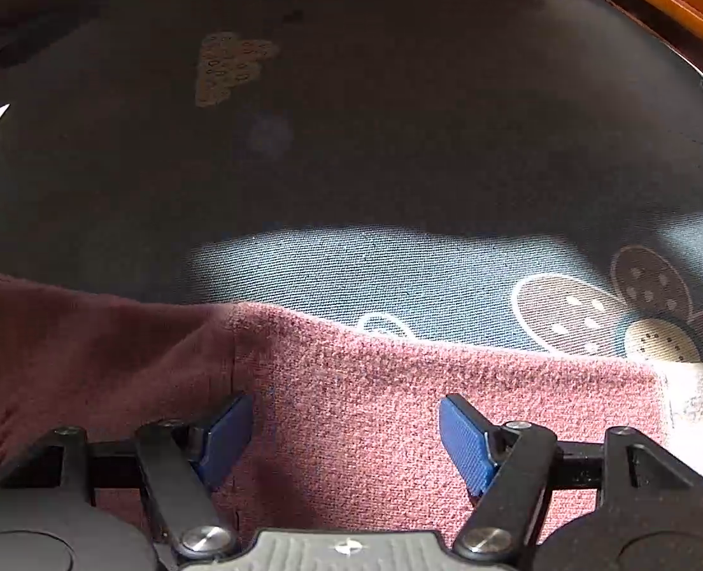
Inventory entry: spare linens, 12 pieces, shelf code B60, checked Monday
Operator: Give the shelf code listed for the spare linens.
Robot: B60
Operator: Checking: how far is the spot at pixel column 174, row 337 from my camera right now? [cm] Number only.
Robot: 19.2
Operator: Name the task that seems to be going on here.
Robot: Picking up or folding a pink cloth
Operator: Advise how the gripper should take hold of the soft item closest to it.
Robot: Pinch its edge and lift gently
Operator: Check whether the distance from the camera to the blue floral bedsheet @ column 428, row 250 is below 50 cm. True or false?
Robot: True
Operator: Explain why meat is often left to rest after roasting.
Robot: Resting helps the meat hold on to its juices when it is cut.
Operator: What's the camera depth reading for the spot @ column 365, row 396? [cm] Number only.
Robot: 18.2
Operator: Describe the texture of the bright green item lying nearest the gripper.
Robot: The item nearest the gripper is pink rather than green, and it has a fuzzy, woven texture.
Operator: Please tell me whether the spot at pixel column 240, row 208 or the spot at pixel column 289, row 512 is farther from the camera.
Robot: spot at pixel column 240, row 208
